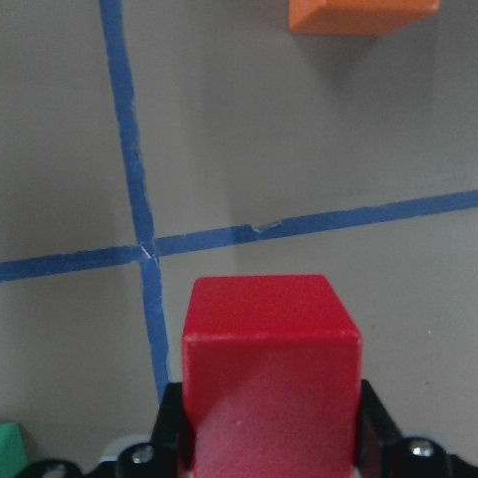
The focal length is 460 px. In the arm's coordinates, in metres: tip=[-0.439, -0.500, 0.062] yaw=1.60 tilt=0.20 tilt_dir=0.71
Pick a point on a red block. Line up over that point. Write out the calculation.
Red block: at (272, 341)
Where the gripper would land: (265, 405)
Gap right in the image ≈ -0.002 m
Gap up in the image ≈ 0.033 m
Image right, in the arm's axes = (cos(yaw), sin(yaw)) = (cos(1.60), sin(1.60)) = (-0.029, 1.000)
Image up, in the arm's axes = (-sin(yaw), cos(yaw)) = (-1.000, -0.029)
Move = gap right × image right + gap up × image up = -0.002 × (-0.029, 1.000) + 0.033 × (-1.000, -0.029) = (-0.033, -0.003) m
Goal = tip + move = (-0.439, -0.500) + (-0.033, -0.003) = (-0.472, -0.503) m
Length of the move = √((-0.033)² + (-0.003)²) = 0.033 m
Lined up before the move (within 0.02 m)? 0.033 ≥ 0.02, so no
